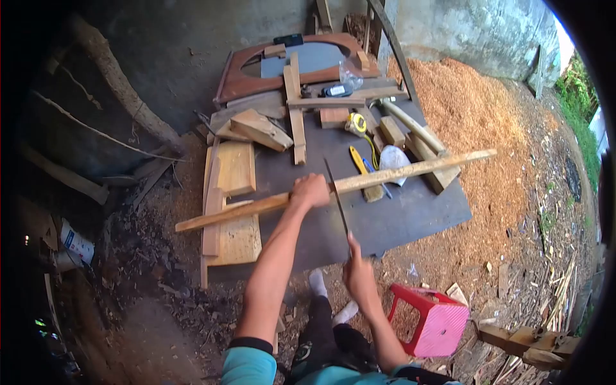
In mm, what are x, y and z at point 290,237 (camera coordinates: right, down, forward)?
(-35, 65, 324)

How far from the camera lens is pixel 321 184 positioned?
0.423 m

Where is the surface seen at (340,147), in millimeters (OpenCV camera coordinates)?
(84, -154, 571)

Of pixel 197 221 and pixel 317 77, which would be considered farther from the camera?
pixel 317 77

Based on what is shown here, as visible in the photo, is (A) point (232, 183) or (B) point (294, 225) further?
(A) point (232, 183)

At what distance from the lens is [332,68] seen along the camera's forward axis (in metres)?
0.703

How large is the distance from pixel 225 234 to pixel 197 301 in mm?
1133

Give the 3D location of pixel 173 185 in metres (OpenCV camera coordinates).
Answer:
(-1.174, -0.114, 1.377)

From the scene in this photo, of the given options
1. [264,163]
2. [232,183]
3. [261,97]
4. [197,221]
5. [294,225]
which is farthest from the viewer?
[261,97]

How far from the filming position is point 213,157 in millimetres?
547

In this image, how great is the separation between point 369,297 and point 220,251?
369 millimetres

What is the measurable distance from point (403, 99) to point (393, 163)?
1.063 feet

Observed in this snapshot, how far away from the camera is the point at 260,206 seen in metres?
0.437

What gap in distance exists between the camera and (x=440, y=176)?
47.2 centimetres

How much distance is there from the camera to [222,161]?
557mm

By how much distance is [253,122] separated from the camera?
530 mm

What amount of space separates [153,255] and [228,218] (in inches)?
59.82

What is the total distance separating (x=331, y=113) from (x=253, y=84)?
39.1 cm

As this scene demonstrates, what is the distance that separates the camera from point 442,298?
88.8 centimetres

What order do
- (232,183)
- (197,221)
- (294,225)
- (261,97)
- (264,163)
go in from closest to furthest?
(294,225) < (197,221) < (232,183) < (264,163) < (261,97)

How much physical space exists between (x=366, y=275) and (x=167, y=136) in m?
1.501

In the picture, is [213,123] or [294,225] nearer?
[294,225]

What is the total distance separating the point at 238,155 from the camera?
0.554 metres
